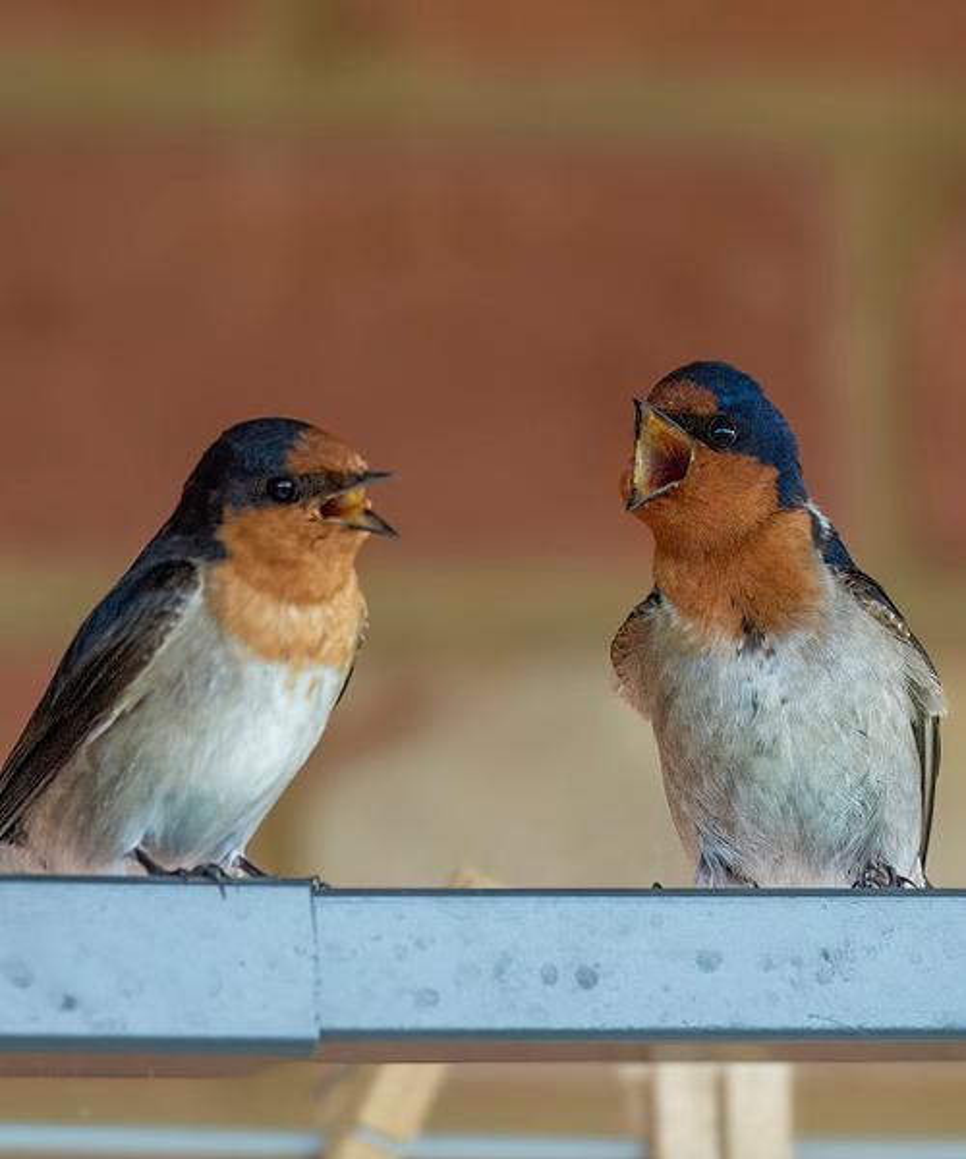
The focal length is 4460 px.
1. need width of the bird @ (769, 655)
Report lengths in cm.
4.5
